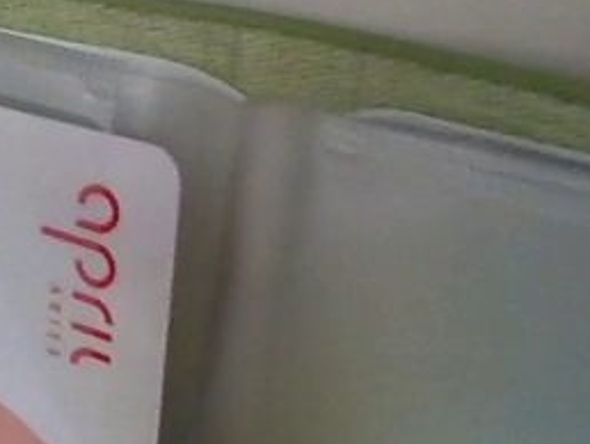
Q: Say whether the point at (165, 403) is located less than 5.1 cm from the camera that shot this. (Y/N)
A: N
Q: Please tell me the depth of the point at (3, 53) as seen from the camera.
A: 9.6 cm
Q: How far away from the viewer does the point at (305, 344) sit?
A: 9.4 cm
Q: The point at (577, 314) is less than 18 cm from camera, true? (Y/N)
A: Y
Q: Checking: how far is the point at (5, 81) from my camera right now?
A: 9.7 cm
